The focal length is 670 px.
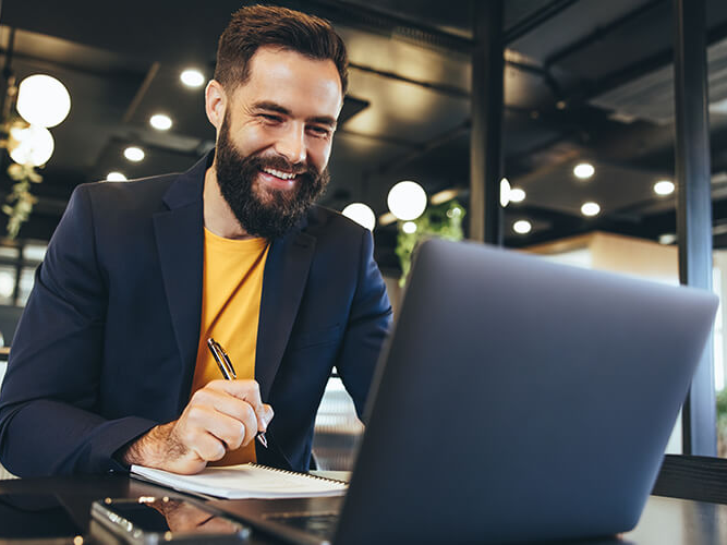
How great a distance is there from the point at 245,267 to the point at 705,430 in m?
1.65

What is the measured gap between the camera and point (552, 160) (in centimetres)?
632

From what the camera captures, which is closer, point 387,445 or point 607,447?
point 387,445

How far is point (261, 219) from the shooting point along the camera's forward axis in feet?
4.39

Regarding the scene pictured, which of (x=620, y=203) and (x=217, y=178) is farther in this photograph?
(x=620, y=203)

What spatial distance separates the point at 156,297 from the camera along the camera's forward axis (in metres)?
1.24

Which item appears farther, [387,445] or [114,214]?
[114,214]

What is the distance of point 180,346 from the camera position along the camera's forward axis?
120cm

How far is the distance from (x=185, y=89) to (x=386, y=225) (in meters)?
5.29

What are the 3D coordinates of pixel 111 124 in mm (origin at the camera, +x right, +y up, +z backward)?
(-2281, 1338, -6029)

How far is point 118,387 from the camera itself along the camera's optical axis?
1.22m

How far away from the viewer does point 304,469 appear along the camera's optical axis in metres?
1.37

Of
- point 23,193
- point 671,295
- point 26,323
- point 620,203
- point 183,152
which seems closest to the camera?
point 671,295

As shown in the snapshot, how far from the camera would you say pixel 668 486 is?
115 cm

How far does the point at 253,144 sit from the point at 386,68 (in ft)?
10.8

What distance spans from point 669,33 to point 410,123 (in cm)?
223

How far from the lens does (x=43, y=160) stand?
4.71 meters

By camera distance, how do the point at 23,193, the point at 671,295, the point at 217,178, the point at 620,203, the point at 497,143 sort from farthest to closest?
the point at 620,203, the point at 23,193, the point at 497,143, the point at 217,178, the point at 671,295

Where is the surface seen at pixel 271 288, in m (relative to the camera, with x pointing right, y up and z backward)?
(-0.18, -0.03, -1.33)

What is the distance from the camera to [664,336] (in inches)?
22.3

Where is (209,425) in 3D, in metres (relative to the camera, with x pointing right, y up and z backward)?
(-0.20, -0.20, -0.85)

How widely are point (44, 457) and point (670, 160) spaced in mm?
6106

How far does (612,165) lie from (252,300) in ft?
18.2
